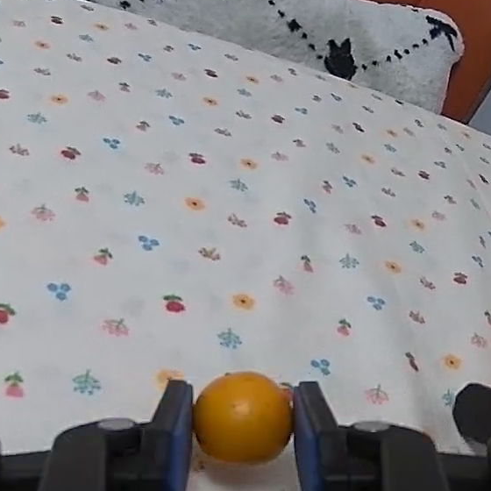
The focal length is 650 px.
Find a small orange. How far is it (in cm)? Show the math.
Pixel: (242, 418)
Opposite edges: (242, 372), (242, 463)
Span in pixels = 463 - 372 = 91 px
Real span ≈ 2.1 cm
Distance from the camera = focal length · real span / span in pixels = 650 · 2.1 / 91 = 15.0 cm
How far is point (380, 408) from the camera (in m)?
0.209
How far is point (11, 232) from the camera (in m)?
0.204
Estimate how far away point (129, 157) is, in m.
0.260
